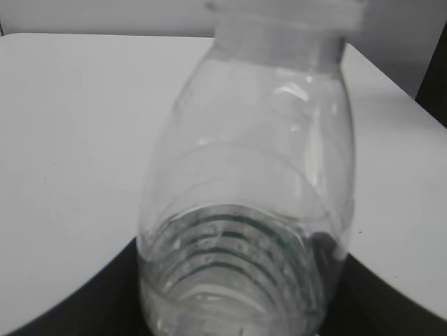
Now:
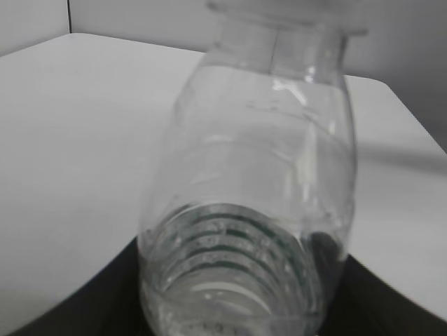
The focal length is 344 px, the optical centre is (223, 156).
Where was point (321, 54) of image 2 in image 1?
[287, 21]
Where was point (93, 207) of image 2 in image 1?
hidden
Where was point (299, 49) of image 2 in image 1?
[265, 19]
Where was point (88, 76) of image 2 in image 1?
[52, 88]
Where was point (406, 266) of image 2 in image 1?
[444, 244]
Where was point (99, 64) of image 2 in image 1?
[58, 70]
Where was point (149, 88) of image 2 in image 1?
[125, 91]
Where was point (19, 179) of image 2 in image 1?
[34, 240]
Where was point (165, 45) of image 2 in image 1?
[119, 33]
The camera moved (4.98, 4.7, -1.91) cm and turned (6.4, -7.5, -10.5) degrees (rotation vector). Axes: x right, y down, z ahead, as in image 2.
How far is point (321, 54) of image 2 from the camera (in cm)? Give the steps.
In image 1: (287, 21)
Lens distortion: small
Without the rotation = (287, 21) rotated by (-6.4, 7.5, 10.5) degrees = (352, 77)
Disparity in x = 352 - 321 = 31 px
Pixels from centre = 352 - 223 = 129 px
Depth = (focal length · move right - pixels from centre · move ahead) / disparity = (344 · 4.98 - 129 · (-1.91)) / 31 = (1713.12 - (-246.39)) / 31 = 1959.51 / 31 = 63.2 cm
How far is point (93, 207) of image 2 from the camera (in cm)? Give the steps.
In image 1: hidden, so can't triangulate
Depth by eye ≈ 26.0 cm
